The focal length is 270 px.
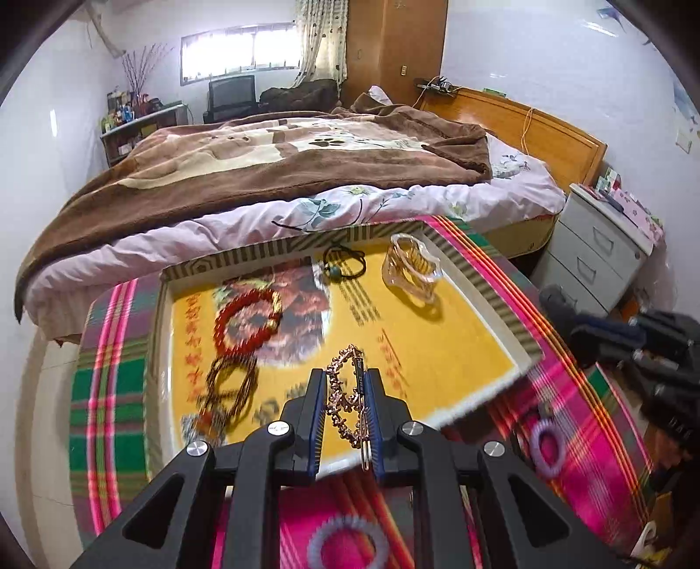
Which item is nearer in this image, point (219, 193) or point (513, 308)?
point (513, 308)

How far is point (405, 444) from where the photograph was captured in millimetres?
74

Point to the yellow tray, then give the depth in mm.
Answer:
(438, 350), 233 mm

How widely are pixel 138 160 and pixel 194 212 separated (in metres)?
0.529

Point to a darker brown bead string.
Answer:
(229,388)

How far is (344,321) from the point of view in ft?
0.810

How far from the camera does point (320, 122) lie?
4.222 feet

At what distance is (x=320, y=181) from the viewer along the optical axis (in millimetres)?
580

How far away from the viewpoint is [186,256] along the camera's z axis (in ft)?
1.427

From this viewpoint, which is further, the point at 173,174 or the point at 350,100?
the point at 350,100

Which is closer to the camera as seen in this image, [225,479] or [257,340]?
[225,479]

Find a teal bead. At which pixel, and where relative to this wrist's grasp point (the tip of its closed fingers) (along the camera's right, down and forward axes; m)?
[334,273], offset (-0.013, -0.069, 0.150)

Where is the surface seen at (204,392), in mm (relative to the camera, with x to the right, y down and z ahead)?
(-115, 70, 188)

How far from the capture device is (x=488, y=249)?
1.201 ft

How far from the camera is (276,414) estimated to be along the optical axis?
0.183m

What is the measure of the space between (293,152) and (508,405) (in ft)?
2.893

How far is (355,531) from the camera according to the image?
131 mm

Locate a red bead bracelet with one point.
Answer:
(246,322)

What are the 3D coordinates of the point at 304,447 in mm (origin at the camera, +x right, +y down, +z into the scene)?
(-13, 43, 74)

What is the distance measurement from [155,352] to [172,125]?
2.366 meters

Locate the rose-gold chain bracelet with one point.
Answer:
(346, 395)

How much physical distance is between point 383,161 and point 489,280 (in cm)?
63.9
